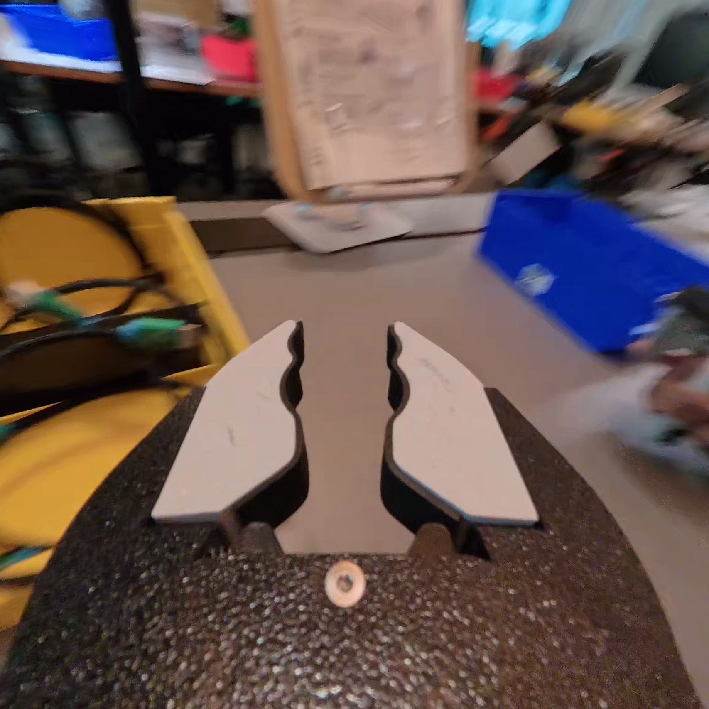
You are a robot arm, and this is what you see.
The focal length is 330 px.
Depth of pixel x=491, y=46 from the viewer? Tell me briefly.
It's 15.9 feet away.
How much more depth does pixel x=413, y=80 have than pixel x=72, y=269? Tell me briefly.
Around 0.4 feet, I think.
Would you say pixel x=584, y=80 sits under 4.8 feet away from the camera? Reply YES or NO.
NO.
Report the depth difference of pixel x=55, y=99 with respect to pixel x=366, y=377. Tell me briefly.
Around 2.9 feet deeper.
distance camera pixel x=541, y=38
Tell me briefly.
12.8 feet.
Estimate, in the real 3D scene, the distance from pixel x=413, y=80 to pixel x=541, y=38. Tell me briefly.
Roughly 16.9 feet.
